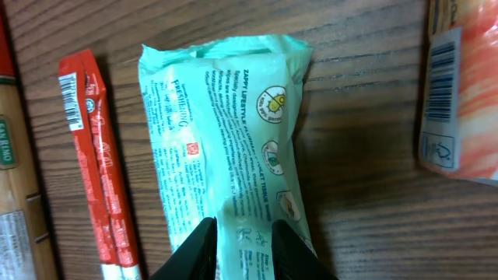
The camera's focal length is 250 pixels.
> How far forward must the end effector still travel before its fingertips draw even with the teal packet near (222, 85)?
Roughly 1.0 in ahead of the tips.
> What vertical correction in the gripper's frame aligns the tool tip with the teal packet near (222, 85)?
You'd move 1.9 in up.
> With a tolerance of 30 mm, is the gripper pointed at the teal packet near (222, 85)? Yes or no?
No.
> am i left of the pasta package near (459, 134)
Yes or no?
Yes.
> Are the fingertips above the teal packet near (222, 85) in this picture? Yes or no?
No.
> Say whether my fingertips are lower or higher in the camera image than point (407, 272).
The fingertips are higher in the camera image.
